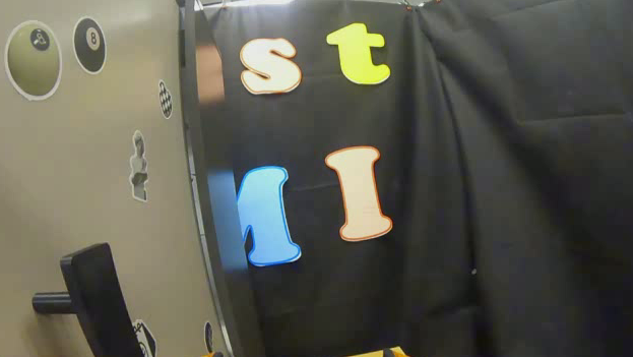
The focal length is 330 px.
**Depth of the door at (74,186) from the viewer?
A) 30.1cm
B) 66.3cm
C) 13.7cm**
C) 13.7cm

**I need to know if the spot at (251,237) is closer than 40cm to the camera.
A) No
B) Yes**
A) No

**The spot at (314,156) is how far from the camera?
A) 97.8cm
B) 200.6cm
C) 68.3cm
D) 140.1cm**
A) 97.8cm

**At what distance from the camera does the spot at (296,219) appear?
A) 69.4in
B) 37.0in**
B) 37.0in

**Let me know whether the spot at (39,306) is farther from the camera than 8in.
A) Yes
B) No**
B) No

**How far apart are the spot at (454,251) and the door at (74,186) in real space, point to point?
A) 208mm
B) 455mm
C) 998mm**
C) 998mm

